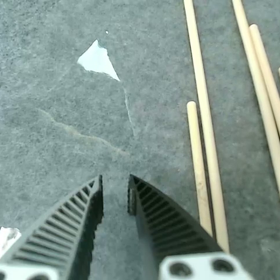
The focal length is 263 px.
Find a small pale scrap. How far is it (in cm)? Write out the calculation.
Pixel: (97, 60)
Edges: (86, 50), (118, 81)
Span in the image = √((118 − 86)² + (81 − 50)²) = 45 px
Physical span ≈ 3.2 cm
Distance = focal length × physical span / span in the image = 263 × 3.2 / 45 = 18.7 cm
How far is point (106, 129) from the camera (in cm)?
16.5
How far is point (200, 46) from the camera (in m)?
0.179
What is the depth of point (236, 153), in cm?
15.8
